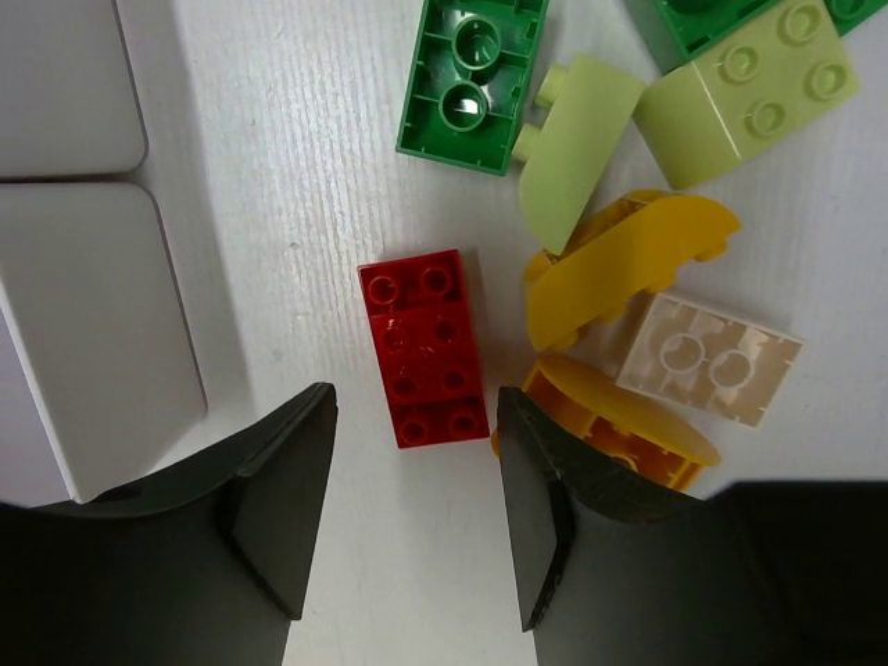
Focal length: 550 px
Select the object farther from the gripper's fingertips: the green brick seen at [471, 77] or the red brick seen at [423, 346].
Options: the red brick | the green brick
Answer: the green brick
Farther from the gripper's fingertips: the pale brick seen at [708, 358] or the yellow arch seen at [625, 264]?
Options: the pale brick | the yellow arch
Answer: the pale brick
